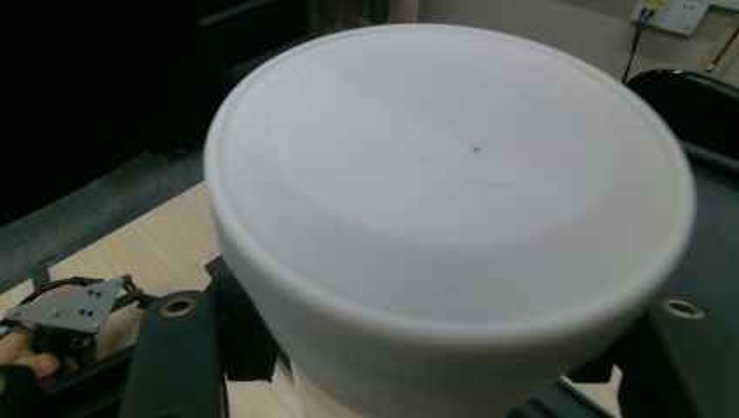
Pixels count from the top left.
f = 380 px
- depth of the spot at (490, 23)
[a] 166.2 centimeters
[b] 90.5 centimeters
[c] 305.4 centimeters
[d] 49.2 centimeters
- a
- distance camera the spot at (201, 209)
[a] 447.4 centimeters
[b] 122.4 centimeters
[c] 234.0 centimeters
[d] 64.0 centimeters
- d
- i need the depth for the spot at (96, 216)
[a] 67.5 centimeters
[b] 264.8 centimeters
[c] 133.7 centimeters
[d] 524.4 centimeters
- c
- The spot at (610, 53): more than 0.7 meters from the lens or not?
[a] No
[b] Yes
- b
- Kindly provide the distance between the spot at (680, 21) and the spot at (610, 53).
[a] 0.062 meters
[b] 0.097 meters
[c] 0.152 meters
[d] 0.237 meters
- d
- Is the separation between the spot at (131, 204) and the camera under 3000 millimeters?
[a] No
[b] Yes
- b
